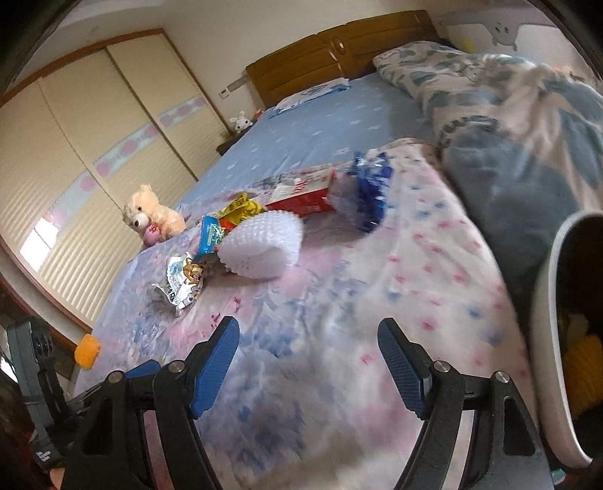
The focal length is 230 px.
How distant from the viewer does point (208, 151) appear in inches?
79.28

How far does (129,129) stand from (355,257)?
2.031 m

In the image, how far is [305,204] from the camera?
0.264 metres

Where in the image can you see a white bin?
(554, 320)

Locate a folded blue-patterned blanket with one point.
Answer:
(528, 132)

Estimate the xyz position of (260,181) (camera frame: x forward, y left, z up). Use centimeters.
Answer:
(62.0, 12.9, 21.7)

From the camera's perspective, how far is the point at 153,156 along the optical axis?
4.777 feet

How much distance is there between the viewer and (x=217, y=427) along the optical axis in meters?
0.140

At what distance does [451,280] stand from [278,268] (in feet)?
0.478

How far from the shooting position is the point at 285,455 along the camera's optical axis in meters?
0.109

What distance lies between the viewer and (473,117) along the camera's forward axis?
21.5 cm

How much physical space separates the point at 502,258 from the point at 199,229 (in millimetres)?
484

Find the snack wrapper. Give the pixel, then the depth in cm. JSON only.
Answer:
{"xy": [185, 283], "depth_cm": 25.7}

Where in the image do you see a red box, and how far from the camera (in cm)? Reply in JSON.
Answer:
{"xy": [301, 196], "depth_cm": 25.9}

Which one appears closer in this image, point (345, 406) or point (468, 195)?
point (345, 406)

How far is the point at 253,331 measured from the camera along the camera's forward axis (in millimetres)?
194

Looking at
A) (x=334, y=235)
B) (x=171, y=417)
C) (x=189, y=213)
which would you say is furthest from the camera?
(x=189, y=213)

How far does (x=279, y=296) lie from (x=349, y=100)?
47.84 inches

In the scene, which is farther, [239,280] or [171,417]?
[239,280]

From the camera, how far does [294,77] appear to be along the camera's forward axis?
1.639 metres

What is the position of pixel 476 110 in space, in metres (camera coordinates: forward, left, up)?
(0.221, -0.253, 0.220)
